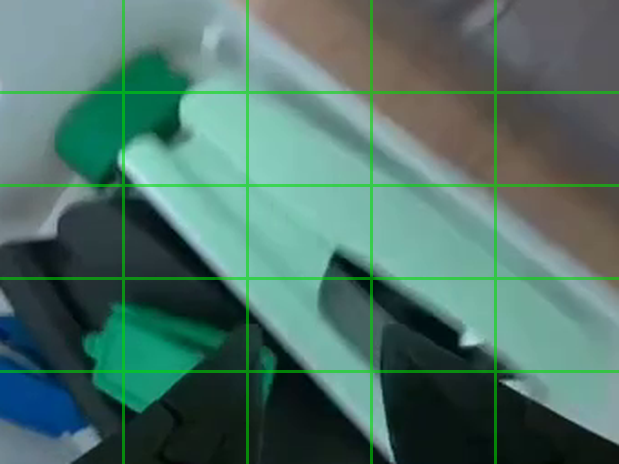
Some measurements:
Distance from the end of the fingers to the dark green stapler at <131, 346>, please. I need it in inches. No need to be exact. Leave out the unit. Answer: 2
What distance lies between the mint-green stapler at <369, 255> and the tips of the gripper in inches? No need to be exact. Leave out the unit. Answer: 1
